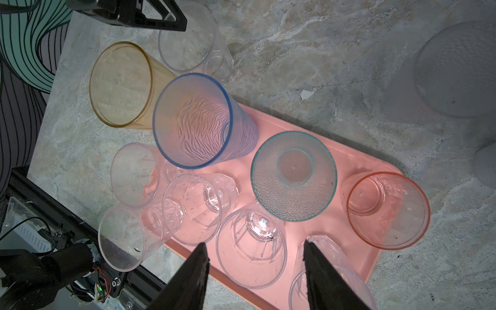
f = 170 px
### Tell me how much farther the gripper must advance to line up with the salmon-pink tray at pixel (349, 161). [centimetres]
16.1

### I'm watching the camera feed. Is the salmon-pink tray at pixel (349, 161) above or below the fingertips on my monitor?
above

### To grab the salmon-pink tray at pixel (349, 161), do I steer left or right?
right

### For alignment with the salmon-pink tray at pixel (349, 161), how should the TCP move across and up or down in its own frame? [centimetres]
right by 14.0, down by 3.6

